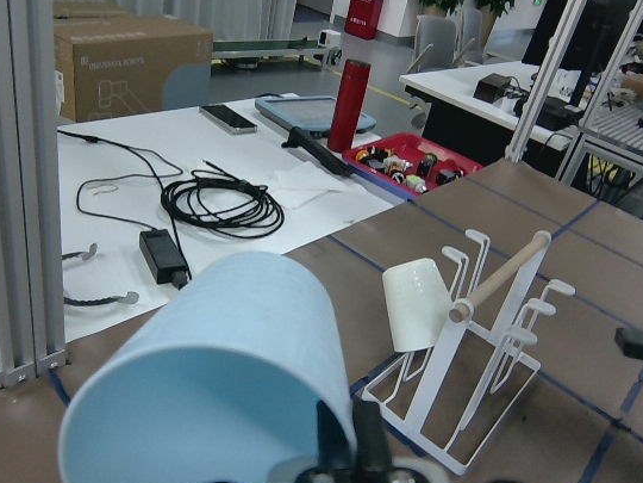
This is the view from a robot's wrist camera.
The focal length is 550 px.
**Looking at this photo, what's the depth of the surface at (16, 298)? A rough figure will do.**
~19 in.

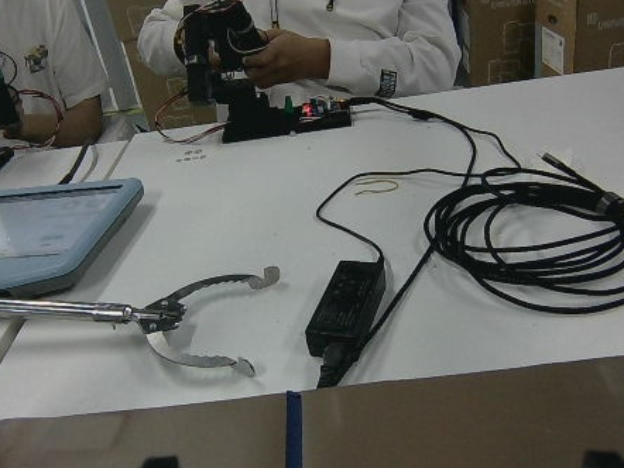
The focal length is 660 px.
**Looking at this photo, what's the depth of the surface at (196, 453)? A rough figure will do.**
~16 in.

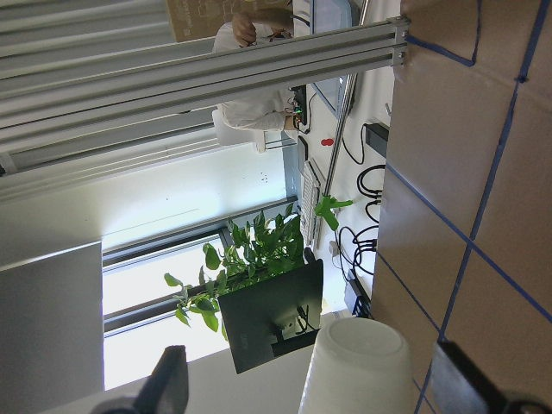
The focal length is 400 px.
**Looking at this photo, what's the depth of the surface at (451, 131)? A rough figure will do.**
~23 in.

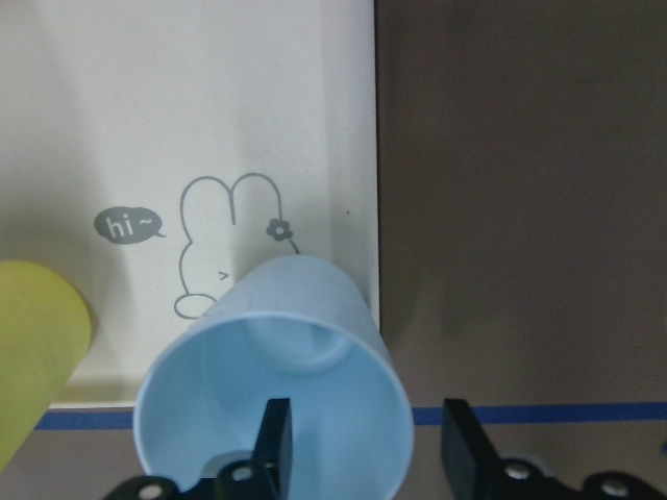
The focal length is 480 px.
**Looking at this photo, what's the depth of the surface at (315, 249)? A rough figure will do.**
~8 in.

